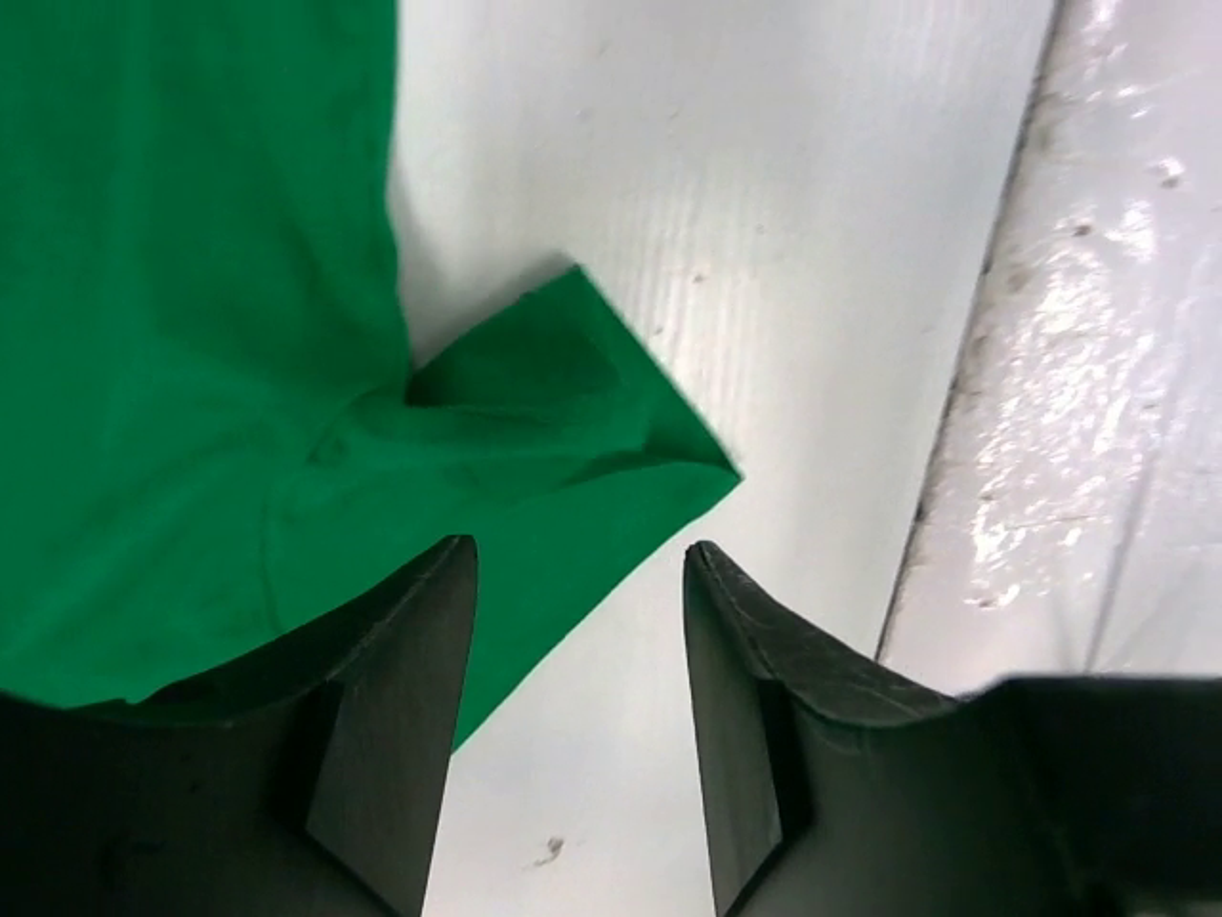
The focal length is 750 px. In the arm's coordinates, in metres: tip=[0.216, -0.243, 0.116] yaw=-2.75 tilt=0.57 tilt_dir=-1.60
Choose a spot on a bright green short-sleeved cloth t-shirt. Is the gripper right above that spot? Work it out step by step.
Bright green short-sleeved cloth t-shirt: at (222, 467)
Where the gripper would land: (512, 421)
Error right in the picture ≈ -0.085 m
Error up in the picture ≈ -0.006 m
Picture right, in the arm's axes = (cos(yaw), sin(yaw)) = (cos(-2.75), sin(-2.75)) = (-0.924, -0.382)
Picture up, in the arm's axes = (-sin(yaw), cos(yaw)) = (0.382, -0.924)
Move = error right × picture right + error up × picture up = -0.085 × (-0.924, -0.382) + (-0.006) × (0.382, -0.924) = (0.076, 0.038) m
New position = tip + move = (0.216, -0.243) + (0.076, 0.038) = (0.292, -0.205) m
Distance to move = √(0.076² + 0.038²) = 0.085 m
Lined up (within 0.02 m)? 0.085 ≥ 0.02, so no
